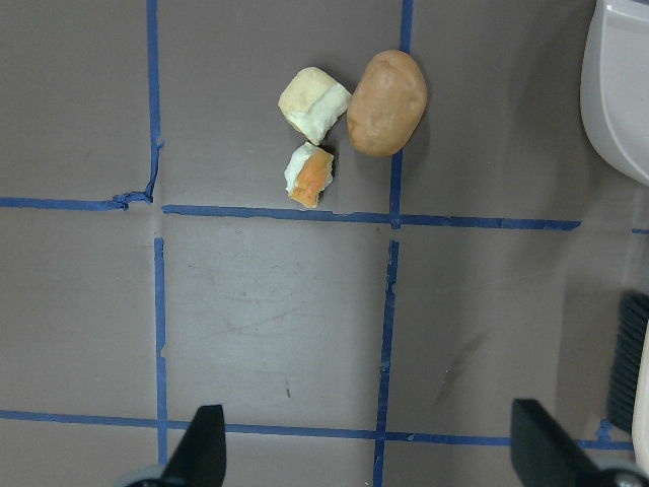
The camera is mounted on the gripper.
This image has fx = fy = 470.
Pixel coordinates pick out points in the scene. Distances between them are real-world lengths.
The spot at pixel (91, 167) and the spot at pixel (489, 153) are 391 millimetres apart.
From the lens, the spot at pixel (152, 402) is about 512 millimetres away.
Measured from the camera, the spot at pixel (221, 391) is 508 millimetres away.
